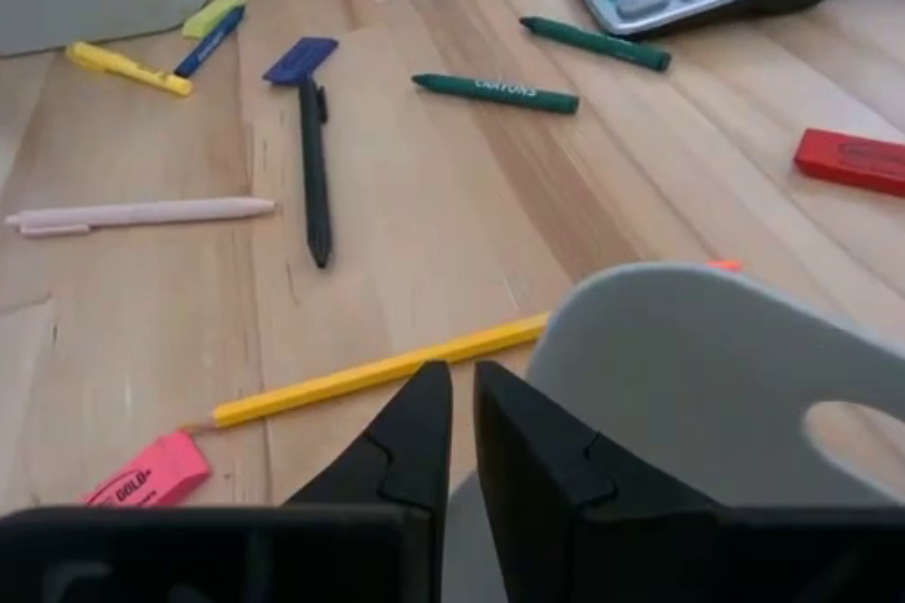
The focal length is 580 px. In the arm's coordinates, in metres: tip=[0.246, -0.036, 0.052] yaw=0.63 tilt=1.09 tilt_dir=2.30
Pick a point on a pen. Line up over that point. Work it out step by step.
Pen: at (312, 92)
Spot straight below the gripper: (499, 516)
Gap right in the image ≈ -0.079 m
Gap up in the image ≈ 0.225 m
Image right, in the arm's axes = (cos(yaw), sin(yaw)) = (cos(0.63), sin(0.63)) = (0.808, 0.589)
Image up, in the arm's axes = (-sin(yaw), cos(yaw)) = (-0.589, 0.808)
Move = gap right × image right + gap up × image up = -0.079 × (0.808, 0.589) + 0.225 × (-0.589, 0.808) = (-0.196, 0.135) m
New position = tip + move = (0.246, -0.036) + (-0.196, 0.135) = (0.050, 0.099) m
Distance to move = √((-0.196)² + 0.135²) = 0.238 m
Lined up to begin with (within 0.02 m)? 0.238 ≥ 0.02, so no
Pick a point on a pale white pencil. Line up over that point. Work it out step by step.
Pale white pencil: at (47, 222)
Spot straight below the gripper: (499, 516)
Gap right in the image ≈ -0.207 m
Gap up in the image ≈ 0.151 m
Image right, in the arm's axes = (cos(yaw), sin(yaw)) = (cos(0.63), sin(0.63)) = (0.808, 0.589)
Image up, in the arm's axes = (-sin(yaw), cos(yaw)) = (-0.589, 0.808)
Move = gap right × image right + gap up × image up = -0.207 × (0.808, 0.589) + 0.151 × (-0.589, 0.808) = (-0.256, 0.000) m
New position = tip + move = (0.246, -0.036) + (-0.256, 0.000) = (-0.010, -0.036) m
Distance to move = √((-0.256)² + 0.000²) = 0.256 m
Lined up to begin with (within 0.02 m)? 0.256 ≥ 0.02, so no
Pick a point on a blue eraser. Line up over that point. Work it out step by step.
Blue eraser: at (306, 54)
Spot straight below the gripper: (499, 516)
Gap right in the image ≈ -0.088 m
Gap up in the image ≈ 0.267 m
Image right, in the arm's axes = (cos(yaw), sin(yaw)) = (cos(0.63), sin(0.63)) = (0.808, 0.589)
Image up, in the arm's axes = (-sin(yaw), cos(yaw)) = (-0.589, 0.808)
Move = gap right × image right + gap up × image up = -0.088 × (0.808, 0.589) + 0.267 × (-0.589, 0.808) = (-0.228, 0.164) m
New position = tip + move = (0.246, -0.036) + (-0.228, 0.164) = (0.018, 0.128) m
Distance to move = √((-0.228)² + 0.164²) = 0.281 m
Lined up to begin with (within 0.02 m)? 0.281 ≥ 0.02, so no
